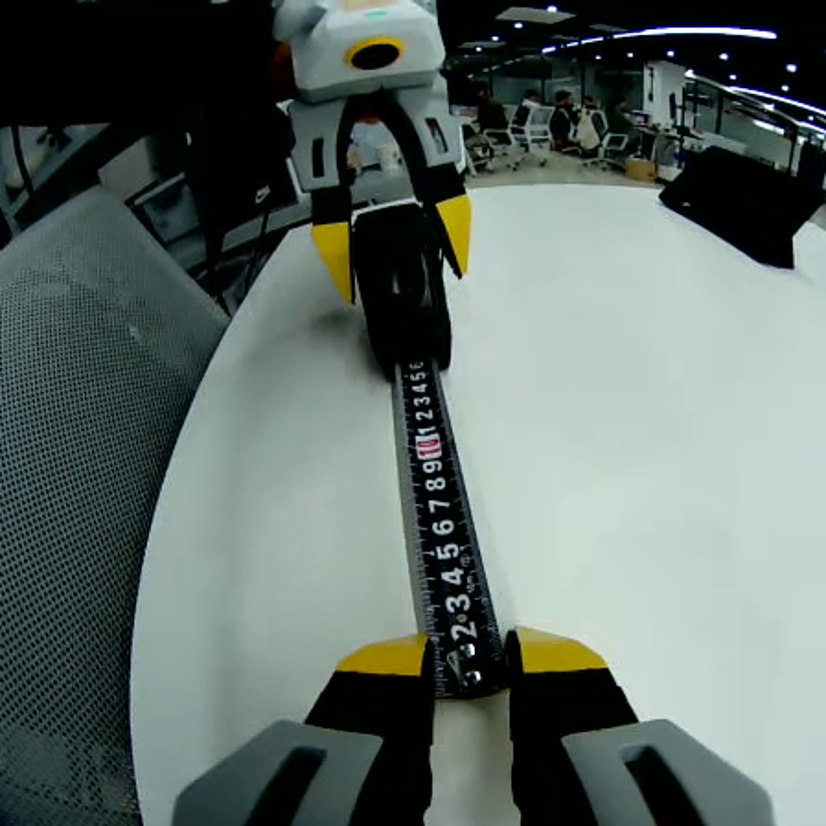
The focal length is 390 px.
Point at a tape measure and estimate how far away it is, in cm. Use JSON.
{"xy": [458, 624], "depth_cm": 12.0}
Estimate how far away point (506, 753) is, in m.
0.10
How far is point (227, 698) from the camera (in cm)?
11.2
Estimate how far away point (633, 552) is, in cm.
14.1
